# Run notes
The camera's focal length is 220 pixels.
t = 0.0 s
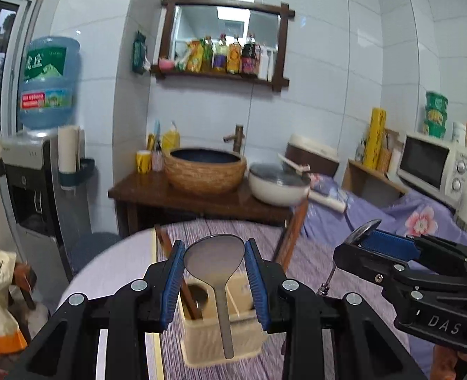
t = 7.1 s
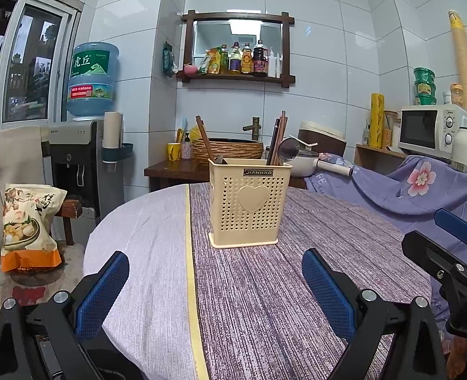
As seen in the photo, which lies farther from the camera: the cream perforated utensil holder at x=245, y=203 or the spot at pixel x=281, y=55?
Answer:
the spot at pixel x=281, y=55
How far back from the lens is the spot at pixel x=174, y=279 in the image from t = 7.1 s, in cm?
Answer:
28.8 centimeters
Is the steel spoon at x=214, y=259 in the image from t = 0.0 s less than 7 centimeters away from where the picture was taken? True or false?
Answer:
false
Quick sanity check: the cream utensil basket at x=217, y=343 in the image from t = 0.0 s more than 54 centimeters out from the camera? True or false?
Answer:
false
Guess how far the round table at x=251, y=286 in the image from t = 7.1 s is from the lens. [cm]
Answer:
28.8 centimeters
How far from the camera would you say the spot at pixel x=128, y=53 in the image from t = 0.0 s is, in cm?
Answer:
74.2 centimeters
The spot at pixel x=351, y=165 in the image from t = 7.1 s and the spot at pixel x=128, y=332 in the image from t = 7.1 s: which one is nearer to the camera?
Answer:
the spot at pixel x=128, y=332 in the image from t = 7.1 s
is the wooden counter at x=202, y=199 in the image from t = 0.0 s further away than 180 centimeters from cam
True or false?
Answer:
false
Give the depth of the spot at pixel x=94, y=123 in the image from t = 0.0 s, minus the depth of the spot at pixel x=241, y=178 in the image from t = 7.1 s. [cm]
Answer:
41.3 centimeters
